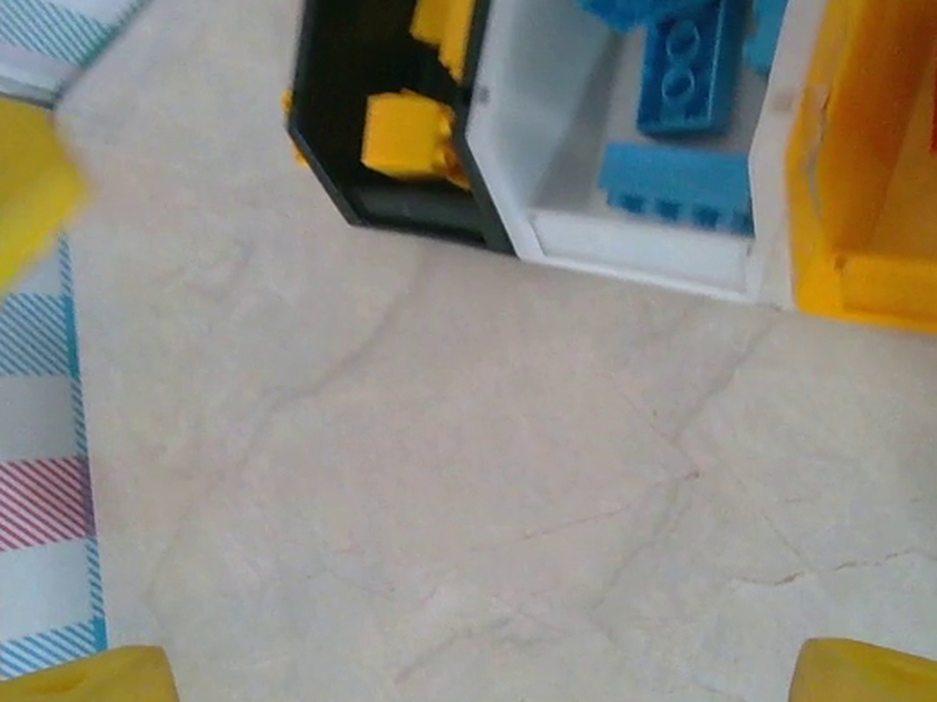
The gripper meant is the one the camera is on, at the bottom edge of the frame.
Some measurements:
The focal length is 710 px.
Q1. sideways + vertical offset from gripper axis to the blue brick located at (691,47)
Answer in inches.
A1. right by 3.2 inches and up by 3.1 inches

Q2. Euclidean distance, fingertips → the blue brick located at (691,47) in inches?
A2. 10.2 inches

